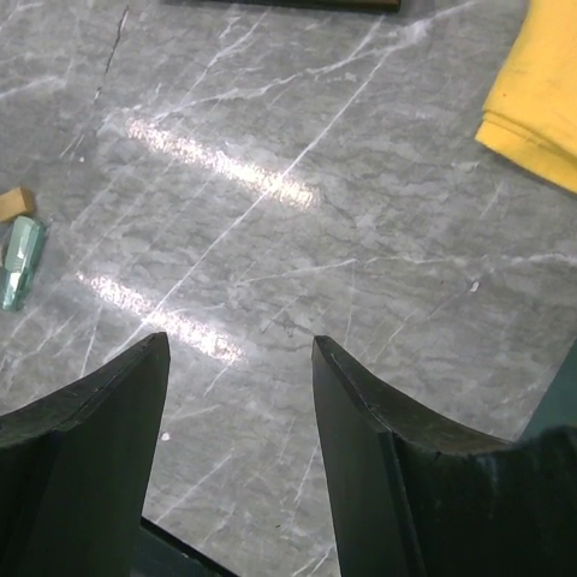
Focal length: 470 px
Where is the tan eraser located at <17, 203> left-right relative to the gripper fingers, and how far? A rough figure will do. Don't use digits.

twenty centimetres to the left

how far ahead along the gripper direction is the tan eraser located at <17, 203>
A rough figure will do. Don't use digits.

twenty-three centimetres

